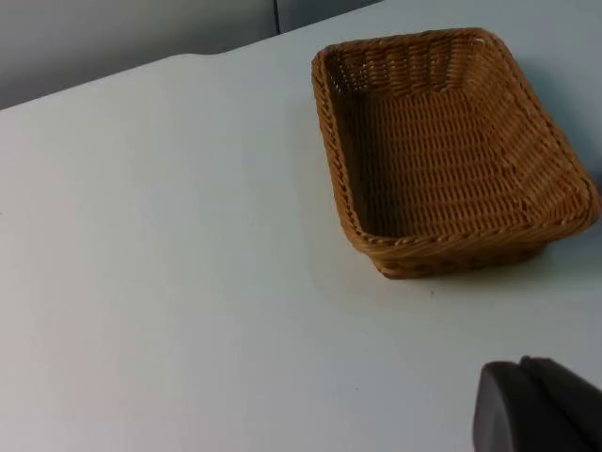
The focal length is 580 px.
what's the real distance the spot at pixel 2,407 to the spot at pixel 401,190
No need to be exact.
38 centimetres.
What is the depth value of the spot at pixel 71,388? No need to be exact.
45 centimetres.
Who is nearer to the camera, the spot at pixel 2,407 or the spot at pixel 272,32?
The spot at pixel 2,407.
How far into the scene is the spot at pixel 401,190, counting from the camera? No need to be exact.
56 centimetres.
At what distance from the camera does the spot at pixel 188,436 appear? No need to be exact.
42 centimetres.
Guess how far the spot at pixel 193,208 is from the lens. No need to be exact.
57 centimetres.
